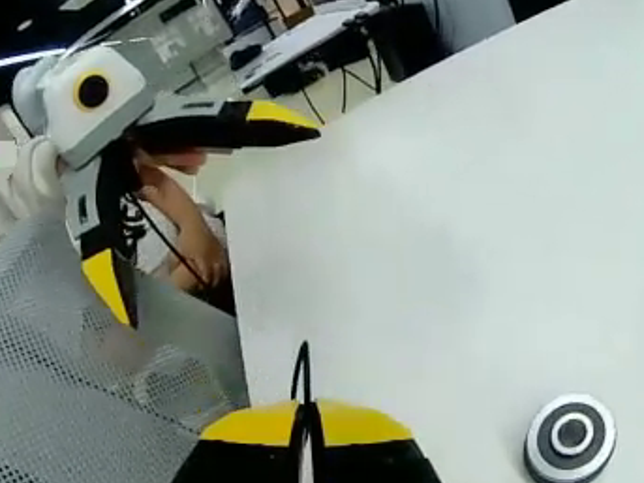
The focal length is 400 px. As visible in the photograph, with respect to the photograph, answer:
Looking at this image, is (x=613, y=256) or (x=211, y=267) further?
(x=211, y=267)

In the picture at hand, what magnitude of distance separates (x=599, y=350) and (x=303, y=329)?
7.70 inches

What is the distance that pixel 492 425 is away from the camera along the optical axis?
0.552ft

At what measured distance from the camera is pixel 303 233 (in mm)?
372

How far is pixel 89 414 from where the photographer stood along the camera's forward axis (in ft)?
0.613

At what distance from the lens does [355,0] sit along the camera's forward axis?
562 millimetres

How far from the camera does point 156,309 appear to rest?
0.278m

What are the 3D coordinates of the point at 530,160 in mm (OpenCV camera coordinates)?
(177, -65, 298)

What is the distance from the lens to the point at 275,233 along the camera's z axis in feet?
1.294

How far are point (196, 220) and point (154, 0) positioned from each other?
5506 millimetres

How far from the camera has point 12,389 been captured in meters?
0.160

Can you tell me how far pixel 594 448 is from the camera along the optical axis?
0.119 m

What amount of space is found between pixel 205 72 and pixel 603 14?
5.207 m

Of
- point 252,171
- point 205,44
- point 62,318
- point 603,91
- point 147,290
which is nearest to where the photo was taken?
point 62,318

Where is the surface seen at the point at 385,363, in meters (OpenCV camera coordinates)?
(0.038, 0.073, 0.227)

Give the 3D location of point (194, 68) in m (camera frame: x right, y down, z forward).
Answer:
(-1.700, -2.313, 4.786)

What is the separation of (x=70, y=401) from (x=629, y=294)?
324mm

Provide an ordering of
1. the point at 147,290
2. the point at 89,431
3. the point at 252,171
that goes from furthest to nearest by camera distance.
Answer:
the point at 252,171
the point at 147,290
the point at 89,431

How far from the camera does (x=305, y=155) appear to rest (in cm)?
51.0

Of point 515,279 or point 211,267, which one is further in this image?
point 211,267

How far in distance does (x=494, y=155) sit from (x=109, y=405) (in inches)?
13.93

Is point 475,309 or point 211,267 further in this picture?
point 211,267

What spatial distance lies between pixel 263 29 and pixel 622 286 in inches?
157.83
